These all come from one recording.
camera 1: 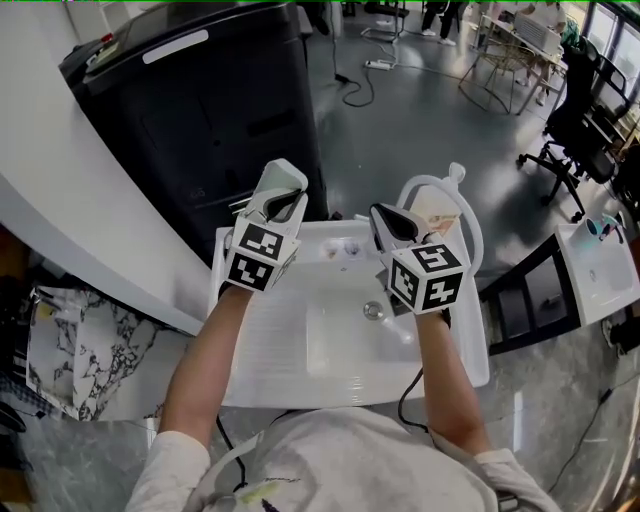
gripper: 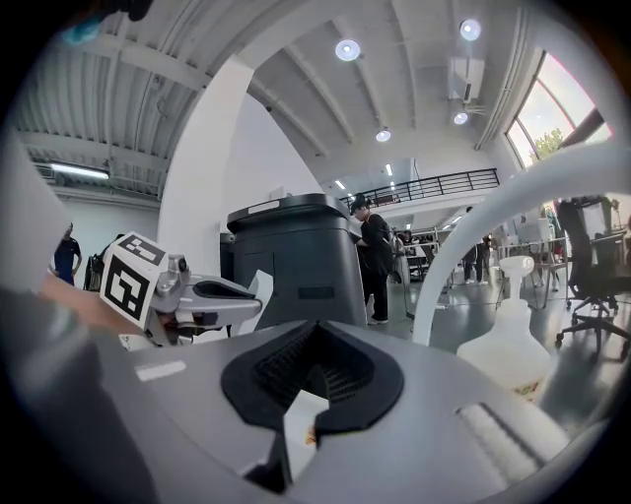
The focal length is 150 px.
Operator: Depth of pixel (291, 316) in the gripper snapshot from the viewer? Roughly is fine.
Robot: ~0.5 m.
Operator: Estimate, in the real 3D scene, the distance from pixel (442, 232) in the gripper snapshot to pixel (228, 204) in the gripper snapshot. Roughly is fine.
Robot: ~6.0 m.
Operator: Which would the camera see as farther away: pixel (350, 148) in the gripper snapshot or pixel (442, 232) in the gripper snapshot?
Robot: Pixel (350, 148) in the gripper snapshot.
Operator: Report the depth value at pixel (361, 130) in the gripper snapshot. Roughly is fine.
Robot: ~4.5 m.
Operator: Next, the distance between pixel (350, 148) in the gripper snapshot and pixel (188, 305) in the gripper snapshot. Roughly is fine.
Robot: ~6.5 m.
